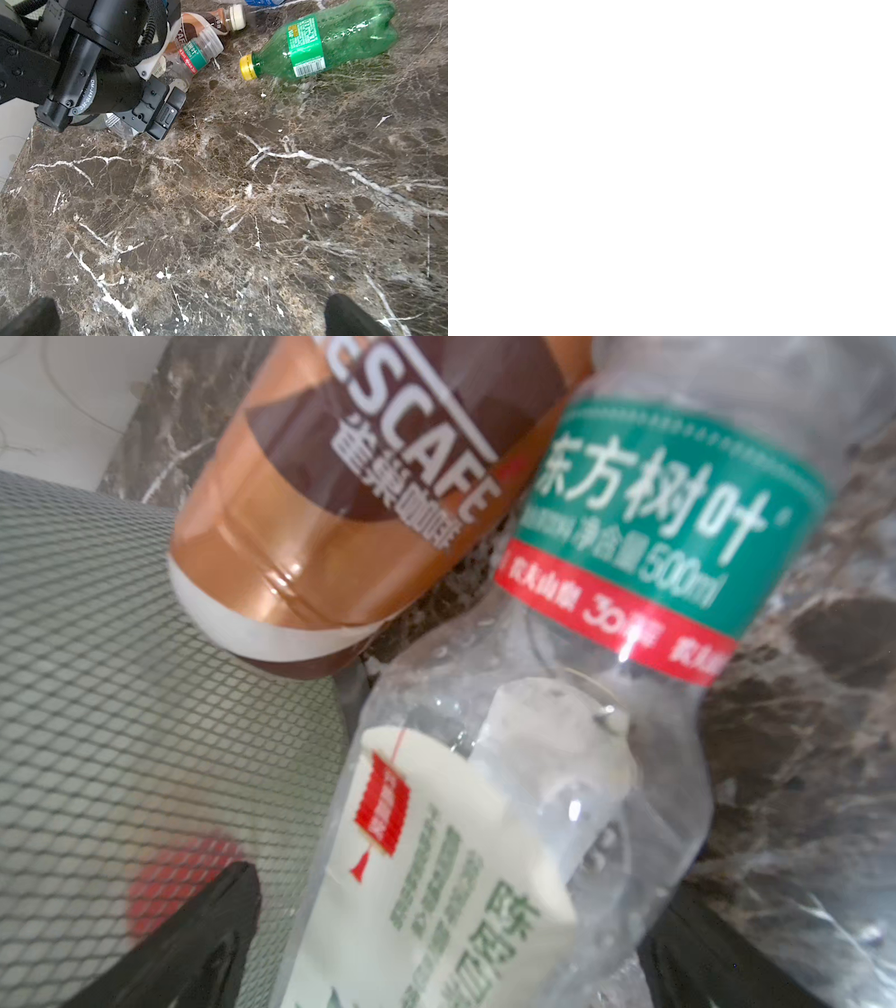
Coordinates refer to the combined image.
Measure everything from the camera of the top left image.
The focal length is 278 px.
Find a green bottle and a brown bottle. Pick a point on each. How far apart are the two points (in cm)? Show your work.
Green bottle: at (331, 31), depth ≈ 28.4 cm
Brown bottle: at (217, 19), depth ≈ 41.0 cm
Offset across the image ≈ 12.5 cm
Depth offset = 41.0 - 28.4 = 12.6 cm
Total distance = √(offset across the image² + depth offset²) = √(12.5² + 12.6²) = 17.7 cm
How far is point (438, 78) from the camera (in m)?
0.268
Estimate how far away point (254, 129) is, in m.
0.352
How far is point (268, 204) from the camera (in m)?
0.307
